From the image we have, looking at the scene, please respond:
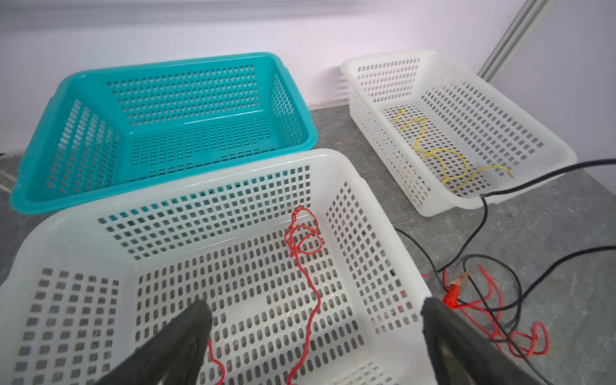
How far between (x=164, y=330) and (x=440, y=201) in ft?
1.071

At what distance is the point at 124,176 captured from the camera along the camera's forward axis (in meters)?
0.372

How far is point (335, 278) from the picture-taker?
0.990 feet

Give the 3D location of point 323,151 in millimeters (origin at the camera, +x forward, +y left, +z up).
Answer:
(293, -15, 48)

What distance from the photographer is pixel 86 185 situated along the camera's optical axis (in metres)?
0.306

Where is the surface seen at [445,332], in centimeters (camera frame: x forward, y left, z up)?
(7.8, -4.8, -4.8)

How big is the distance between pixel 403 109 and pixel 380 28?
17.2 cm

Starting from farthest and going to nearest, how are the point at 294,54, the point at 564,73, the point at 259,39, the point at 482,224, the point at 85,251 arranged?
1. the point at 564,73
2. the point at 294,54
3. the point at 259,39
4. the point at 482,224
5. the point at 85,251

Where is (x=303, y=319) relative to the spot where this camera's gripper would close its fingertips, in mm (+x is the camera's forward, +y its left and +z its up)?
(184, 11, -105)

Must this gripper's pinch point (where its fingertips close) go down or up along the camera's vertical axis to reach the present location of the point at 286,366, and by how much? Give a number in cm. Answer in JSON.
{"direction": "down", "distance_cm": 13.8}

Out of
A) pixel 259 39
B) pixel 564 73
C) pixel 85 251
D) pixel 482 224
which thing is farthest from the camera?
pixel 564 73

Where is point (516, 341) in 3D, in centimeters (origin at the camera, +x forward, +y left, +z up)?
(28.2, -26.7, -18.6)

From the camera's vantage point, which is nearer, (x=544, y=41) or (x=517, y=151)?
(x=517, y=151)

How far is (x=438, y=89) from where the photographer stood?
498mm

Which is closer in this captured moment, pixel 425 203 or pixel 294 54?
pixel 425 203

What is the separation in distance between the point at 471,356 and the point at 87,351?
32.7 cm

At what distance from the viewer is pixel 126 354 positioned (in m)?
0.241

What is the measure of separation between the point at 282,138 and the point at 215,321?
29.5cm

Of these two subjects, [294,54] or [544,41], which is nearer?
[294,54]

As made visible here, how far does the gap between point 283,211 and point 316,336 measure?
15.9 centimetres

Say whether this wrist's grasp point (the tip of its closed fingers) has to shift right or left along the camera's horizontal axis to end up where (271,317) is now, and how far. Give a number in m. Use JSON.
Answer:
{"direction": "left", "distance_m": 0.051}

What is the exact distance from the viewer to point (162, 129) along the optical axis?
435 mm

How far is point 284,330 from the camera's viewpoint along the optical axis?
0.870 feet

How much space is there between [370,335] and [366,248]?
102 millimetres

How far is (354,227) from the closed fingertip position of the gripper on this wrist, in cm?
19.1

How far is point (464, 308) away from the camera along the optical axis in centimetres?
29.9

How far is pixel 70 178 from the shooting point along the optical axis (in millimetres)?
288
